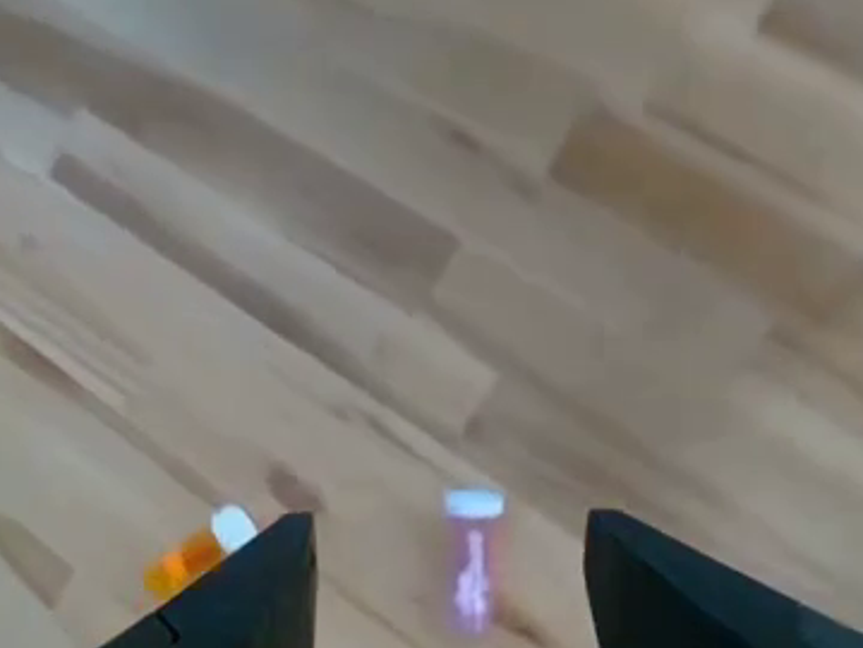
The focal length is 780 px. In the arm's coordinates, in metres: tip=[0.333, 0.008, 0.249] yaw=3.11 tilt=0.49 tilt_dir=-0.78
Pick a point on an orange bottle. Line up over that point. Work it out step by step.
Orange bottle: at (173, 567)
Where the gripper would land: (621, 434)
Gap right in the image: about -0.227 m
Gap up in the image: about -0.076 m
Image right, in the arm's axes = (cos(yaw), sin(yaw)) = (cos(3.11), sin(3.11)) = (-1.000, 0.032)
Image up, in the arm's axes = (-sin(yaw), cos(yaw)) = (-0.032, -1.000)
Move = gap right * image right + gap up * image up = -0.227 * (-1.000, 0.032) + (-0.076) * (-0.032, -1.000) = (0.229, 0.069) m
Target = tip + move = (0.333, 0.008) + (0.229, 0.069) = (0.562, 0.077) m
Length of the move = sqrt(0.229^2 + 0.069^2) = 0.239 m
Lined up to begin with (within 0.02 m)? 0.239 >= 0.02, so no
